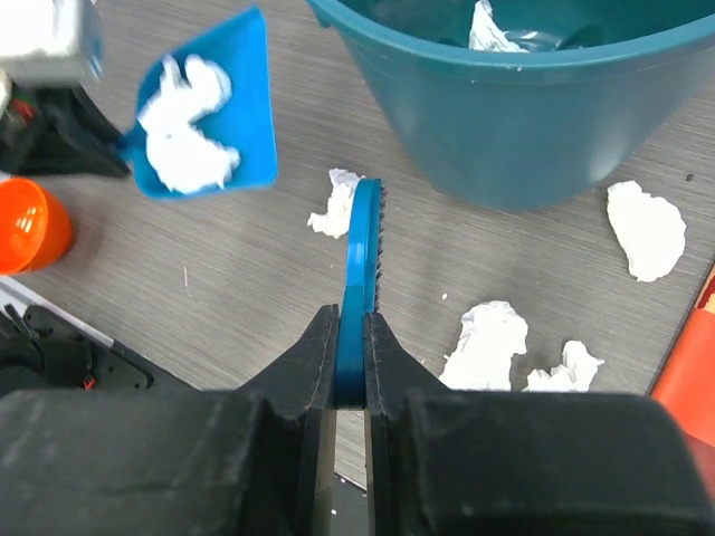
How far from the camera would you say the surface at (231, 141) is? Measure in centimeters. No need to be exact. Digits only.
29
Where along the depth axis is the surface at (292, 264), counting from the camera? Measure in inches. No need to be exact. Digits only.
18
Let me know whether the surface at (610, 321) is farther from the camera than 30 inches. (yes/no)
No
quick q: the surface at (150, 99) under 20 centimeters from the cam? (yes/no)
No
